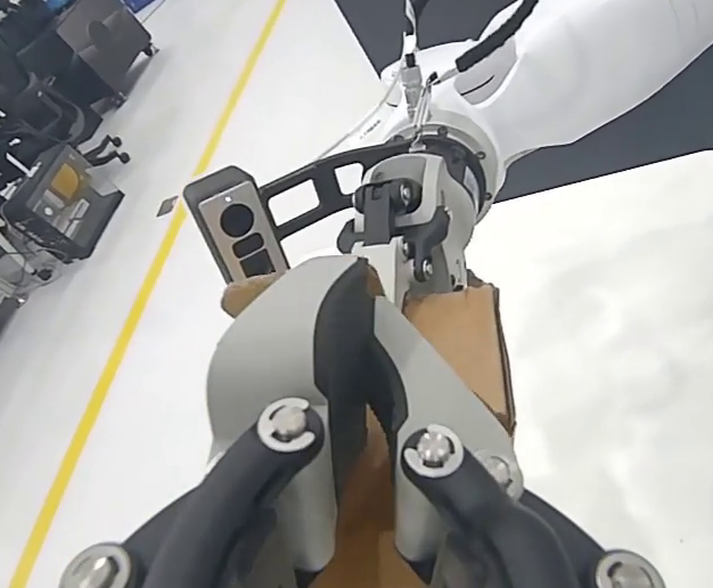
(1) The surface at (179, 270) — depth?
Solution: approx. 235.2 cm
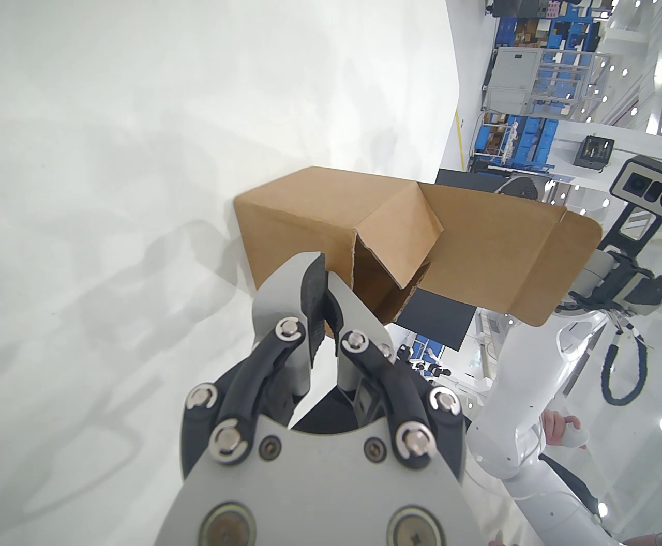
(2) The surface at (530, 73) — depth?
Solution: approx. 409.0 cm
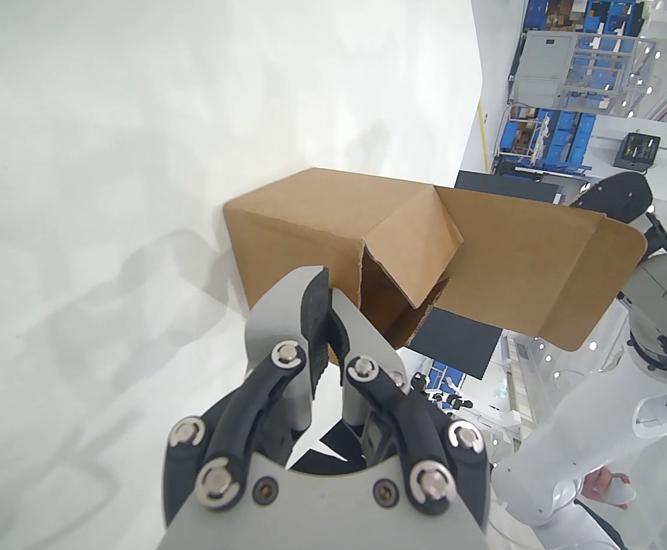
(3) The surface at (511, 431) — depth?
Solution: approx. 538.2 cm
